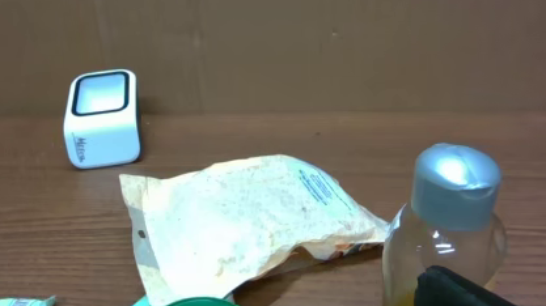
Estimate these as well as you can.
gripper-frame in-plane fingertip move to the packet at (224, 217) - right 8 millimetres and down 133 millimetres
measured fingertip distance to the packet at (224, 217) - 248 millimetres
